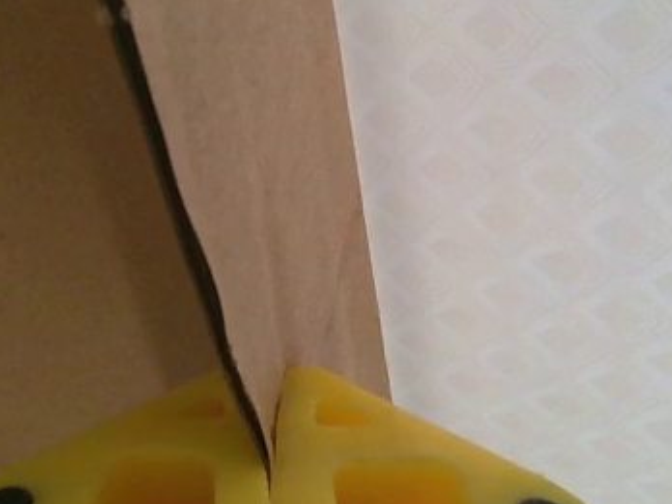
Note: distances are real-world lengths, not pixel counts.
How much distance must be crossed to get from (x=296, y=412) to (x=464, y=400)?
55.3 cm

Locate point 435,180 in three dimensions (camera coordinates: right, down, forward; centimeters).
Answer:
(6.4, -4.7, 50.0)

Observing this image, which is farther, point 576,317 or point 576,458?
point 576,458

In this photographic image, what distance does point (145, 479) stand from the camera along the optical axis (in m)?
0.072

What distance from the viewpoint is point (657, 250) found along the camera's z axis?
0.460 meters

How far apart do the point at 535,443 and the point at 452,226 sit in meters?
0.201

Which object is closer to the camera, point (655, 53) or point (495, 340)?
point (655, 53)

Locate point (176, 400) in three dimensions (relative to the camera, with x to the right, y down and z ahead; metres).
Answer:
(-0.017, 0.016, 0.082)

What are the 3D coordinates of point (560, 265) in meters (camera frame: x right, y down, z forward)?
(0.142, 0.007, 0.498)

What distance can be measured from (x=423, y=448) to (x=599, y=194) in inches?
16.15

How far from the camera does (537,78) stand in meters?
0.426

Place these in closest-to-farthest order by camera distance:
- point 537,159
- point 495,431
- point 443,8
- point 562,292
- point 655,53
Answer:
point 655,53
point 443,8
point 537,159
point 562,292
point 495,431

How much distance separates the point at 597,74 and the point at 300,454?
384mm

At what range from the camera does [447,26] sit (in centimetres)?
42.9

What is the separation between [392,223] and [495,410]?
17.8 centimetres

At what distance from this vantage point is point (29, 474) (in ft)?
0.220

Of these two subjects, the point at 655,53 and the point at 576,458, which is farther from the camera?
the point at 576,458

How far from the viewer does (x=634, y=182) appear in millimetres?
440

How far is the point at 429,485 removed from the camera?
73mm

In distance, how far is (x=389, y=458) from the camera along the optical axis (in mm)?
73

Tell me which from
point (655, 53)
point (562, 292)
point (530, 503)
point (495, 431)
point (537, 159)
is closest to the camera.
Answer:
point (530, 503)

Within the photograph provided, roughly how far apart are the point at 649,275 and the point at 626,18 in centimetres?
16.3

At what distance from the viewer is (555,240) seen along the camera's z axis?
1.599 feet
